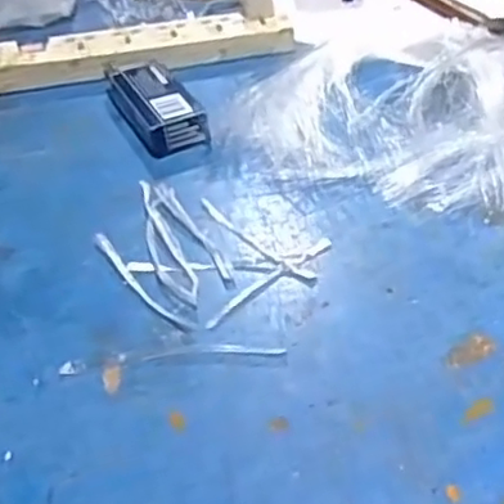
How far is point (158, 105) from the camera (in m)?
0.673
